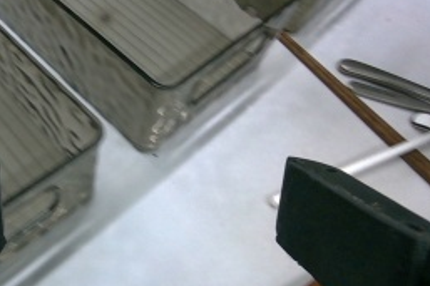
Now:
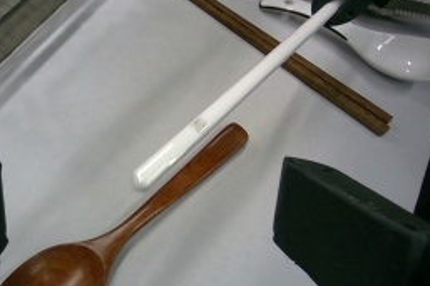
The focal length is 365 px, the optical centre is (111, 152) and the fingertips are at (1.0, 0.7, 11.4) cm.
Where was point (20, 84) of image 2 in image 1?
[194, 151]
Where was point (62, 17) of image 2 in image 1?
[232, 97]
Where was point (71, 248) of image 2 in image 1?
out of view
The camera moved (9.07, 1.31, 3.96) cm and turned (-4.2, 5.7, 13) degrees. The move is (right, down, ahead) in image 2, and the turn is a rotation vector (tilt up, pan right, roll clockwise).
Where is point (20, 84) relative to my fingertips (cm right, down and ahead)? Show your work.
Match in image 1: (194, 151)
Lens distortion: small
With the camera's turn undone = (194, 151) rotated by (4.2, -5.7, -13) degrees = (152, 110)
Parallax in x = 152 - 20 = 132 px
Pixels from centre = 152 - 111 = 41 px
Depth = (focal length * move right - pixels from centre * move ahead) / parallax = (365 * 9.07 - 41 * 3.96) / 132 = (3310.55 - 162.36) / 132 = 3148.19 / 132 = 23.8 cm
Right of the camera = (x - centre x) * depth / focal length = (20 - 111) * 23.8 / 365 = -5.9 cm
Down from the camera = (y - centre y) * depth / focal length = (84 - 152) * 23.8 / 365 = -4.4 cm
Offset = (right, down, depth) - fingertips = (-5.9, -4.4, 23.8) - (1.0, 0.7, 11.4) = (-6.9, -5.1, 12.4) cm
Between the fingers? no
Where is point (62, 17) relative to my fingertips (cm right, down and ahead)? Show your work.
Match in image 1: (232, 97)
Lens distortion: small
With the camera's turn undone = (232, 97) rotated by (4.2, -5.7, -13) degrees = (177, 50)
Parallax in x = 177 - 62 = 115 px
Pixels from centre = 177 - 111 = 66 px
Depth = (focal length * move right - pixels from centre * move ahead) / parallax = (365 * 9.07 - 66 * 3.96) / 115 = (3310.55 - 261.36) / 115 = 3049.19 / 115 = 26.5 cm
Right of the camera = (x - centre x) * depth / focal length = (62 - 111) * 26.5 / 365 = -3.6 cm
Down from the camera = (y - centre y) * depth / focal length = (17 - 152) * 26.5 / 365 = -9.8 cm
Offset = (right, down, depth) - fingertips = (-3.6, -9.8, 26.5) - (1.0, 0.7, 11.4) = (-4.6, -10.5, 15.1) cm
Between the fingers? no
